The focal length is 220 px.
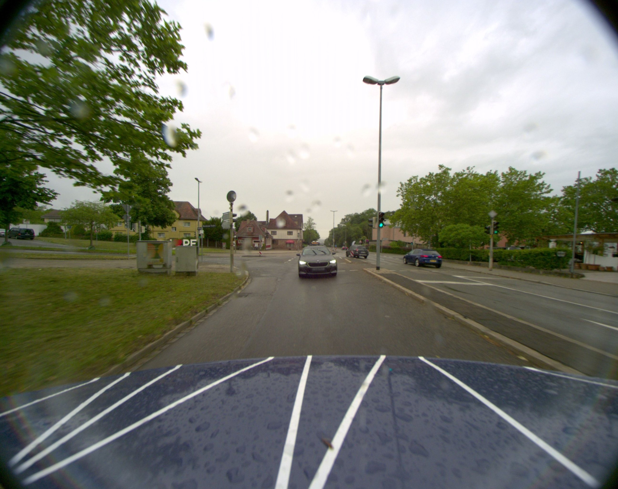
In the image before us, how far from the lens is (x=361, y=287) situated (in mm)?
8266

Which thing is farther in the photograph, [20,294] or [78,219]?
[78,219]

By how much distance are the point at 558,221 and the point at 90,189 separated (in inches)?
1670

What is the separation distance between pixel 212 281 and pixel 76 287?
12.7 feet

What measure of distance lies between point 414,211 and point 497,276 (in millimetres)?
13086

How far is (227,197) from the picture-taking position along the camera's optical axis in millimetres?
11062

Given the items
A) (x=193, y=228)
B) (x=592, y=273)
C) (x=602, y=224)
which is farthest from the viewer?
(x=193, y=228)

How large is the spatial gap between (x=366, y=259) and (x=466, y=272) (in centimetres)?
1122

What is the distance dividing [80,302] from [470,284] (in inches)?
537

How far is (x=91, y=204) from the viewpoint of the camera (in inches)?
1004

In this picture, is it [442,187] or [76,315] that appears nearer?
[76,315]

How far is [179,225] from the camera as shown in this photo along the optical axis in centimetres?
5213

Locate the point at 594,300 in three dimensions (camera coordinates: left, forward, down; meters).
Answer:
(-10.16, 7.75, 1.89)

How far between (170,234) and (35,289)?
52884mm

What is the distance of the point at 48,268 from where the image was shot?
10.7m

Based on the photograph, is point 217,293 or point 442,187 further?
point 442,187

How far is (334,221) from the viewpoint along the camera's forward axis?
56.2 metres

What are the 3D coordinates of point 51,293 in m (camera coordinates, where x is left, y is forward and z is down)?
(6.84, 5.73, 1.22)

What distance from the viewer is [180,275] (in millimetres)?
8935

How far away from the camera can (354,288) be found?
26.8 ft

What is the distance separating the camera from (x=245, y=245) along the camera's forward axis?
173ft

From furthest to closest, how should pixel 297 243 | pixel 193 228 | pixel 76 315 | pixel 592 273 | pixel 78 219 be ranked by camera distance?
1. pixel 297 243
2. pixel 193 228
3. pixel 78 219
4. pixel 592 273
5. pixel 76 315

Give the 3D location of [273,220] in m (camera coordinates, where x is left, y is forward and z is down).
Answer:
(10.68, 63.32, -7.60)
